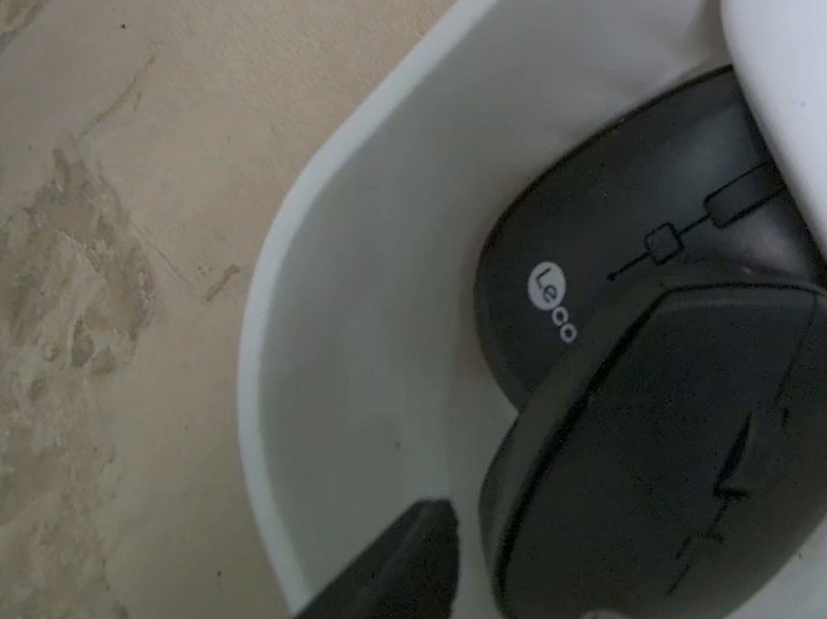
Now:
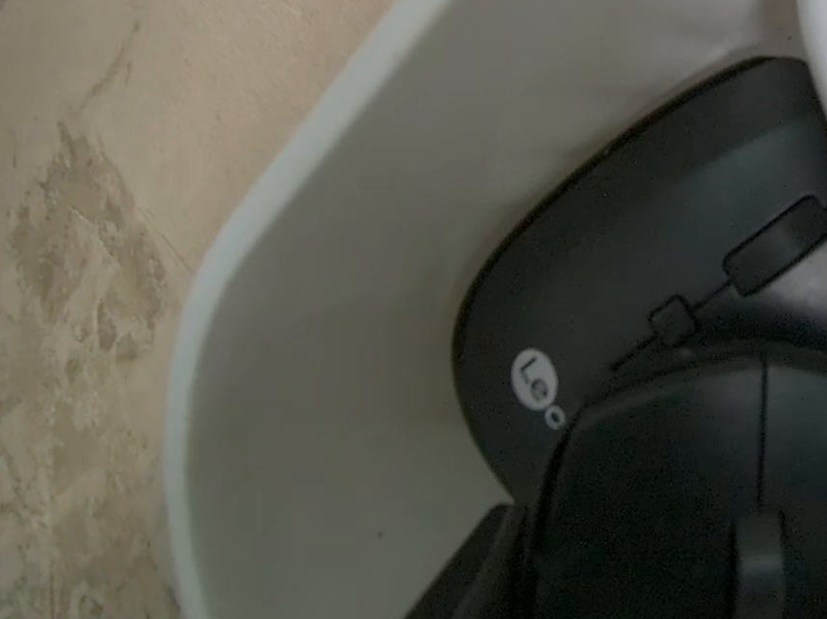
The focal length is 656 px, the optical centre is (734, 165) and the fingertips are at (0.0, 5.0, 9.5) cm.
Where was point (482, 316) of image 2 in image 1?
[508, 240]
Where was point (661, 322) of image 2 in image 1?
[654, 243]
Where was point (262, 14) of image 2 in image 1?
[280, 44]
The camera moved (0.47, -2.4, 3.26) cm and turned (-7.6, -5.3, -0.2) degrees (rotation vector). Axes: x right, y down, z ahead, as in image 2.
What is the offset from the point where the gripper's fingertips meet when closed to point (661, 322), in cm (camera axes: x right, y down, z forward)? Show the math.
Same point in image 1: (654, 243)
Lens distortion: small
Corrected for the turn = (654, 243) rotated by (7.6, 5.3, 0.2) degrees = (715, 155)
Shift in y = 155 - 322 = -167 px
Pixels from centre = 155 - 165 = -10 px
Depth = (focal length * move down - pixels from centre * move ahead) / shift = (656 * (-2.4) - (-10) * 3.26) / (-167) = (-1574.4 - (-32.6)) / (-167) = -1541.8 / (-167) = 9.2 cm
Right of the camera = (x - centre x) * depth / focal length = (661 - 734) * 9.2 / 656 = -1.0 cm
Down from the camera = (y - centre y) * depth / focal length = (322 - 165) * 9.2 / 656 = 2.2 cm
From the fingertips = (right, down, depth) - fingertips = (-1.0, 2.2, 9.2) - (0.0, 5.0, 9.5) = (-1.0, -2.8, -0.3) cm
Between the fingers? no
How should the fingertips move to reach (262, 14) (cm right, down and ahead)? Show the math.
Same point in image 1: (280, 44)
Lens distortion: small
Corrected for the turn = (280, 44) rotated by (7.6, 5.3, 0.2) degrees = (352, -40)
Shift in x = 352 - 262 = 90 px
Pixels from centre = 352 - 734 = -382 px
Depth = (focal length * move right - pixels from centre * move ahead) / shift = (656 * 0.47 - (-382) * 3.26) / 90 = (308.32 - (-1245.32)) / 90 = 1553.64 / 90 = 17.3 cm
Right of the camera ~ -12.5 cm
Down from the camera ~ -3.7 cm
From the fingertips = (right, down, depth) - fingertips = (-12.5, -3.7, 17.3) - (0.0, 5.0, 9.5) = (-12.5, -8.7, 7.8) cm
Between the fingers? no
